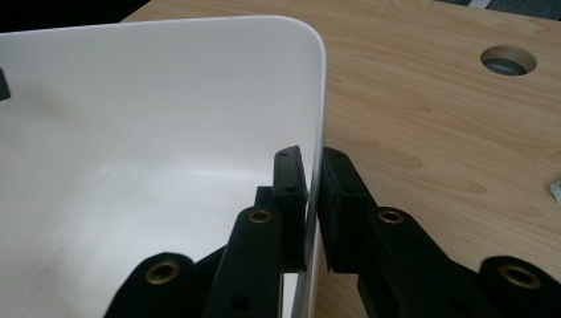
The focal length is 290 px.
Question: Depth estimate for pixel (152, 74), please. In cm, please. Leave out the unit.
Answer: 20.7

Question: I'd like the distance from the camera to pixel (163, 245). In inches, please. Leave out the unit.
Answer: 9.3

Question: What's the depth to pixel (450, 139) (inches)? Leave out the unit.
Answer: 10.2

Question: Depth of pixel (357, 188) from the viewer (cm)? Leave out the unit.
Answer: 7.8

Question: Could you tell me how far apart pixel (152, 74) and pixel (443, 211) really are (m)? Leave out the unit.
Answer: 0.243

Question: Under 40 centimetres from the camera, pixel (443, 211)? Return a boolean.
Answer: true

